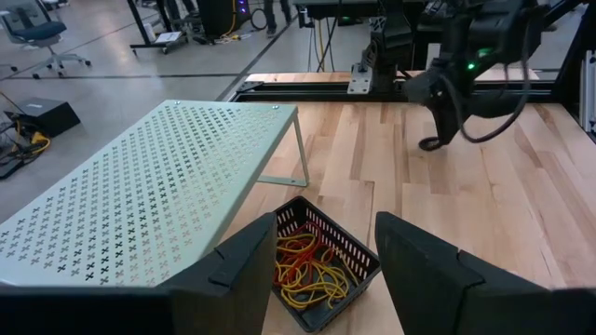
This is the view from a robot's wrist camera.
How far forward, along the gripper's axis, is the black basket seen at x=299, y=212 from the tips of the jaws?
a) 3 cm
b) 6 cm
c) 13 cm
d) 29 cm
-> d
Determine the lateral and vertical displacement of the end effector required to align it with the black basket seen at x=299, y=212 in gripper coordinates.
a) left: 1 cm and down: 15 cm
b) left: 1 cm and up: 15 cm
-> a
